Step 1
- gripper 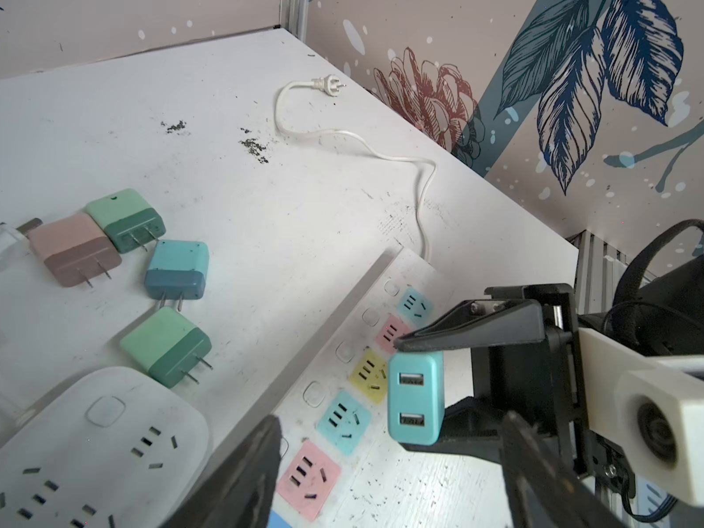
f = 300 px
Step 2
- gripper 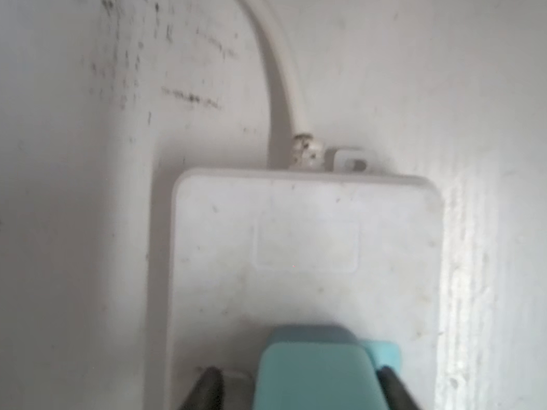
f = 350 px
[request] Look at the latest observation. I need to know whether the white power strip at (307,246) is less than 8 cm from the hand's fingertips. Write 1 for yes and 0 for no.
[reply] 1
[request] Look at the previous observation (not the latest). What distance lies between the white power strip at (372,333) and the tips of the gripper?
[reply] 19.2 cm
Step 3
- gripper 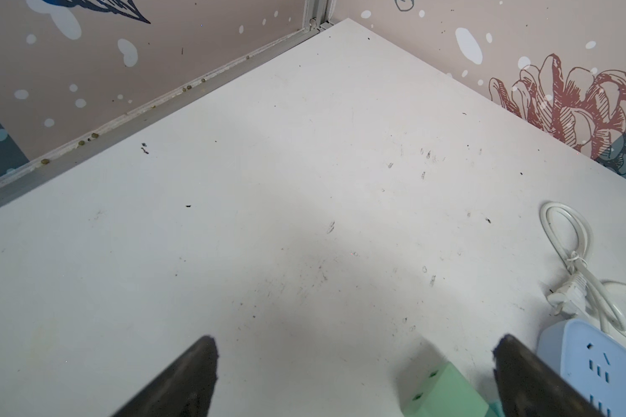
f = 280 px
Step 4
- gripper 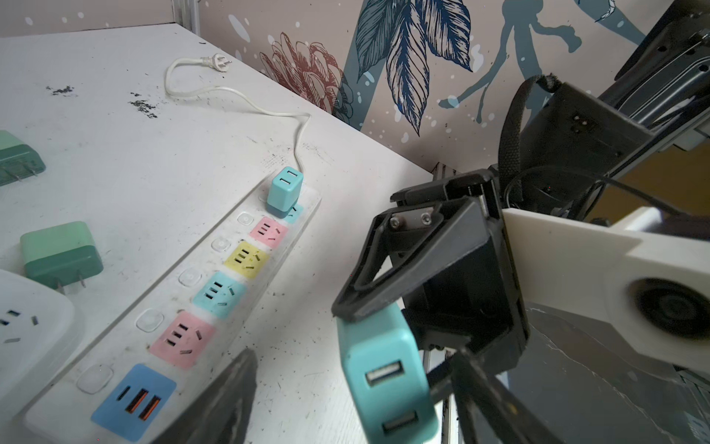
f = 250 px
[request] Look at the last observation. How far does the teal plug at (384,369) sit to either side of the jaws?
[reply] right by 1.1 cm
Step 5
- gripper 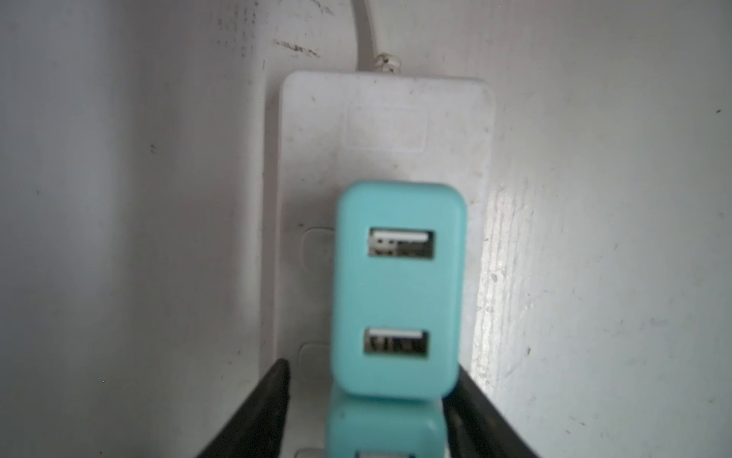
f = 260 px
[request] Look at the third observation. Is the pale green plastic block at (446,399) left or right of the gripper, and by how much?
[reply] right by 5.7 cm
